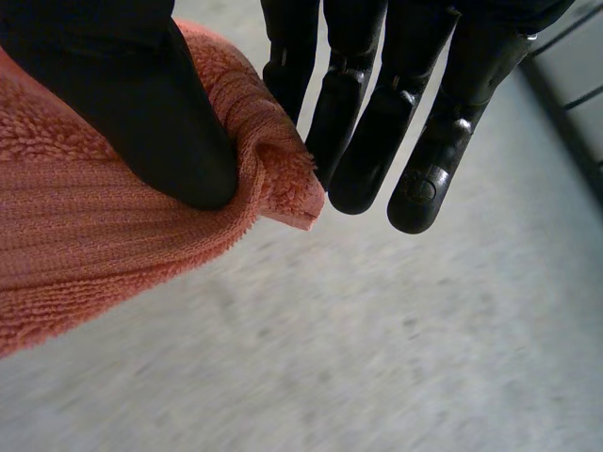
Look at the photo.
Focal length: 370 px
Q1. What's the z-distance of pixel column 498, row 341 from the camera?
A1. 28.2 inches

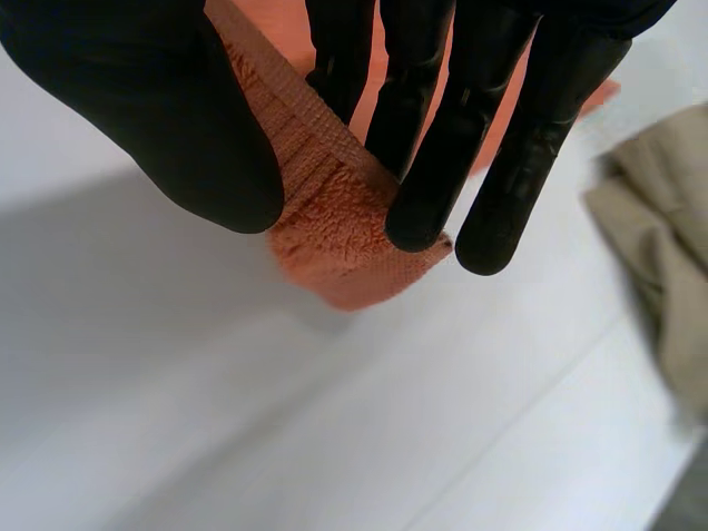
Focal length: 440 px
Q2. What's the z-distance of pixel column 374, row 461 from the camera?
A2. 8.1 inches

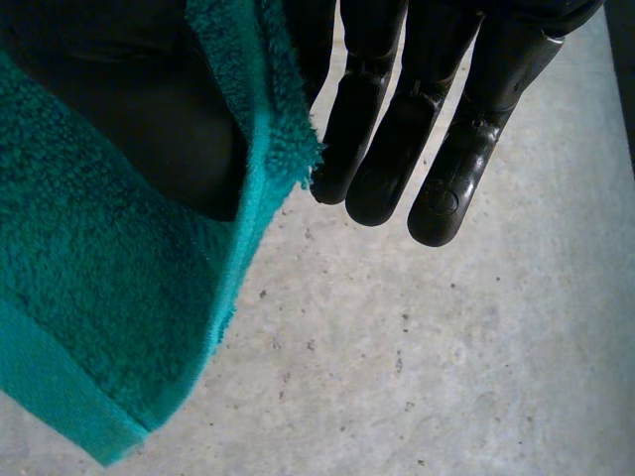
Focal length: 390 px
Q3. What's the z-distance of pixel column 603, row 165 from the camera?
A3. 41.0 inches

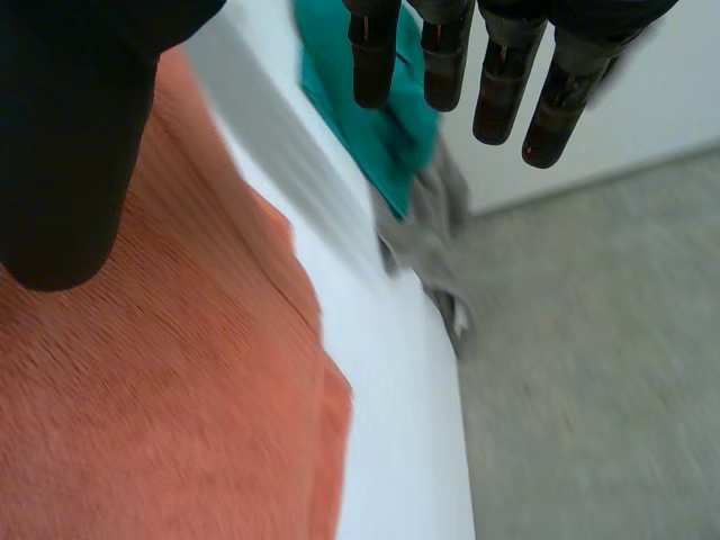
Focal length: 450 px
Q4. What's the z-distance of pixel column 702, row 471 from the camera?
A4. 19.9 inches

